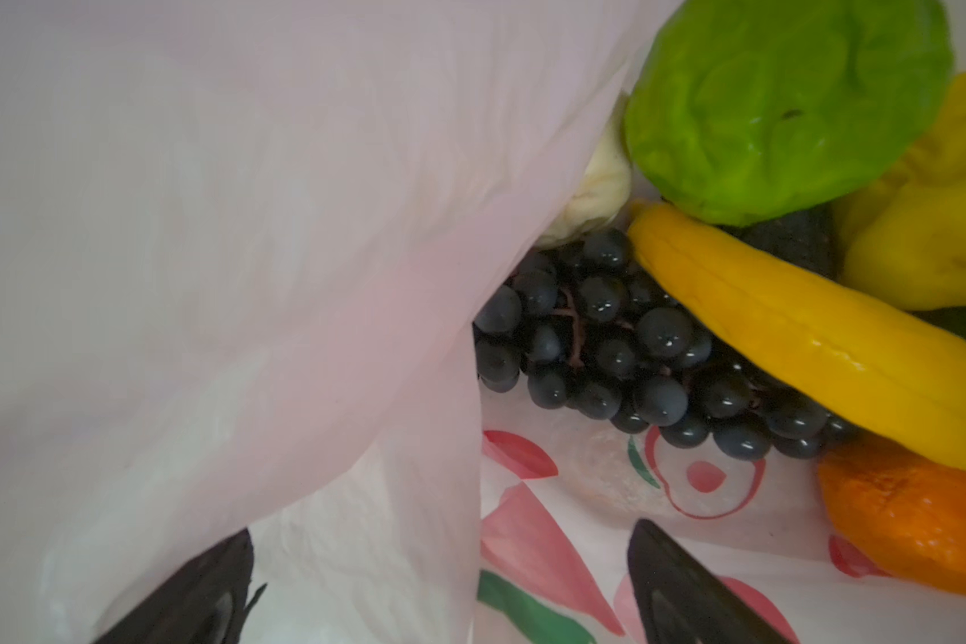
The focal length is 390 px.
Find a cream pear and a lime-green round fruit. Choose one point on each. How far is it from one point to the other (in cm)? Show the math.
Cream pear: at (597, 186), depth ≈ 14.7 cm
Lime-green round fruit: at (786, 97), depth ≈ 9.6 cm
Difference across the image ≈ 2.7 cm
Depth difference = 14.7 - 9.6 = 5.1 cm
Straight-line distance = √(difference across the image² + depth difference²) = √(2.7² + 5.1²) = 5.8 cm
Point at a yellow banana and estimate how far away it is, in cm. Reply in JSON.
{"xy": [798, 340], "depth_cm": 11.2}
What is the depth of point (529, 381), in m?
0.161
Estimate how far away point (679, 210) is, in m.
0.131
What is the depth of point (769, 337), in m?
0.116
